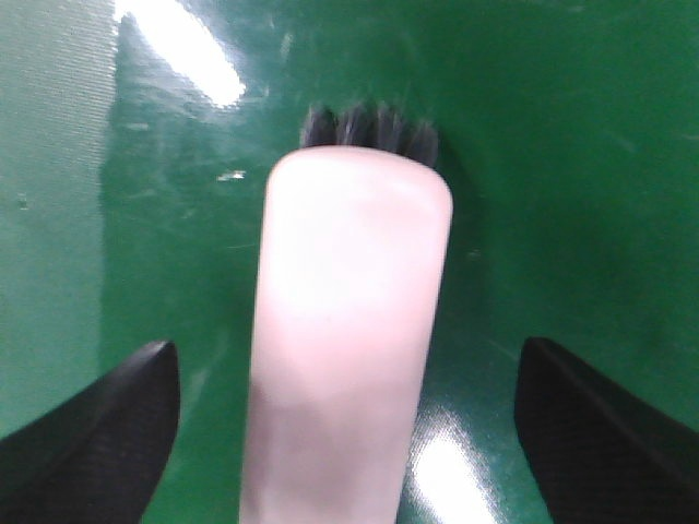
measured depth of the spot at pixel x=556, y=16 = 15.5 cm
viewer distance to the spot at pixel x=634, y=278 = 17.7 cm
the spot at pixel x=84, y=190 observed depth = 17.2 cm
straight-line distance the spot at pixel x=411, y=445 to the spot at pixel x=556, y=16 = 14.9 cm
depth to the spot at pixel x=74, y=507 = 7.6 cm
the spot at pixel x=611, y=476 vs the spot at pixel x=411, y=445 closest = the spot at pixel x=611, y=476
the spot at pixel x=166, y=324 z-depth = 18.5 cm
